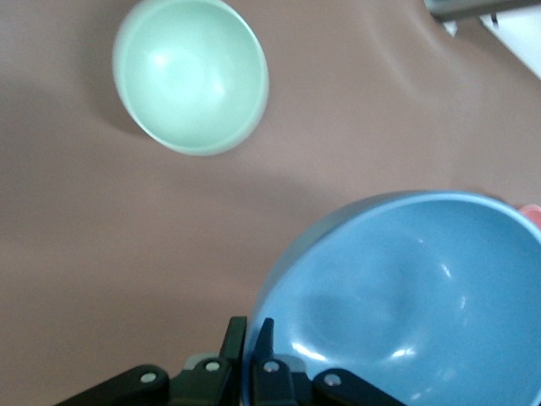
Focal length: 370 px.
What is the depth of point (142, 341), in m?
0.435
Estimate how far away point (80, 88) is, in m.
0.339
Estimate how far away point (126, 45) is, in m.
0.302
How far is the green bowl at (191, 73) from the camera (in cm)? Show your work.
Physical size: about 13.4 cm
Opposite edges: (138, 124), (243, 20)
Size in pixels = sqrt((243 - 138)^2 + (124 - 20)^2) = 148 px
Depth = focal length * physical size / size in pixels = 370 * 13.4 / 148 = 33.5 cm
